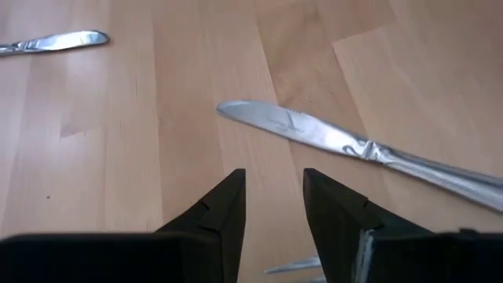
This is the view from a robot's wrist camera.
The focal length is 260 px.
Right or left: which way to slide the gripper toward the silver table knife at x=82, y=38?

left

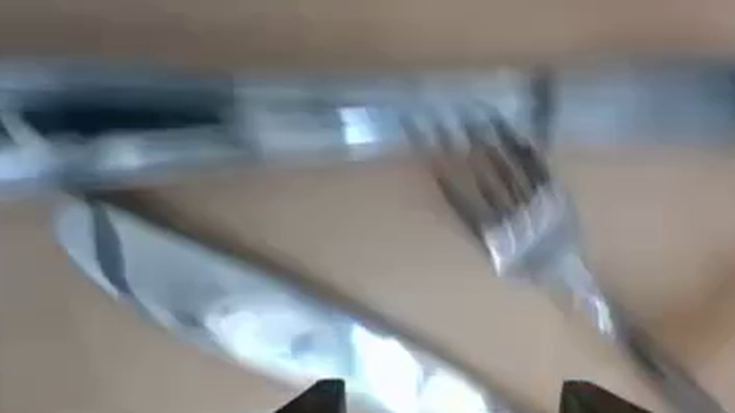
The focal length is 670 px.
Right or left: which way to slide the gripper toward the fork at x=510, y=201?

right

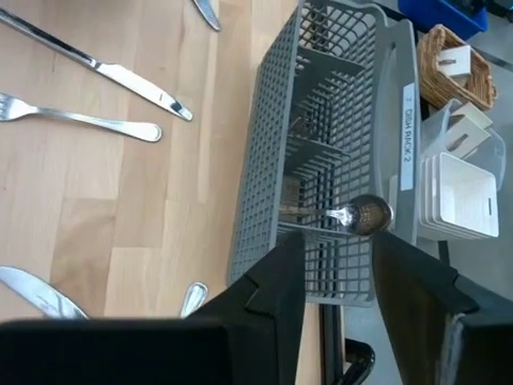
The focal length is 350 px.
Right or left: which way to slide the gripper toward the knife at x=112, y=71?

left

